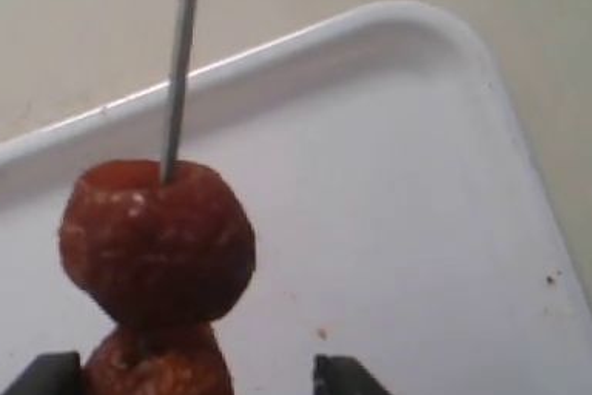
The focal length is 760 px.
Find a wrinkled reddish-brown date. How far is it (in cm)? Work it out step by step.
Position in the image: (161, 253)
Endpoints: (157, 164), (157, 326)
Span in the image = 326 − 164 = 162 px
Physical span ≈ 2.3 cm
Distance = focal length × physical span ÷ span in the image = 760 × 2.3 ÷ 162 = 10.8 cm
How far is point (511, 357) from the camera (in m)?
0.233
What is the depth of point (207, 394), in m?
0.108
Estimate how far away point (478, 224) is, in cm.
23.4
